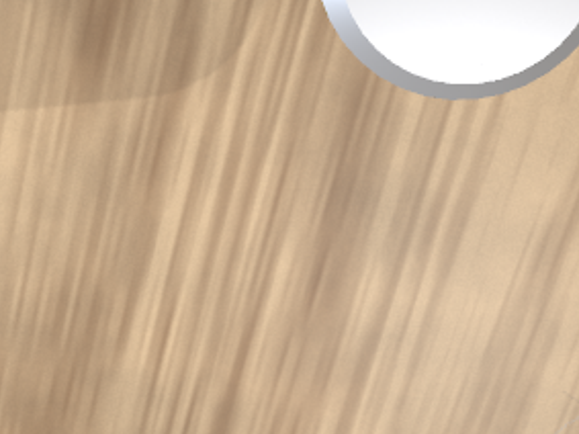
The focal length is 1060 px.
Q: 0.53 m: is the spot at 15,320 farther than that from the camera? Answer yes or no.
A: No
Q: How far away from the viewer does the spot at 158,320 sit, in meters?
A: 0.355 m
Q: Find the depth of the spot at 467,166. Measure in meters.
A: 0.334 m
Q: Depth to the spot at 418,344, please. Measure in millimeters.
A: 358 mm
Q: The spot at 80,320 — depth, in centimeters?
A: 35.6 cm
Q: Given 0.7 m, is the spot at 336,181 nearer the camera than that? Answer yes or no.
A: Yes
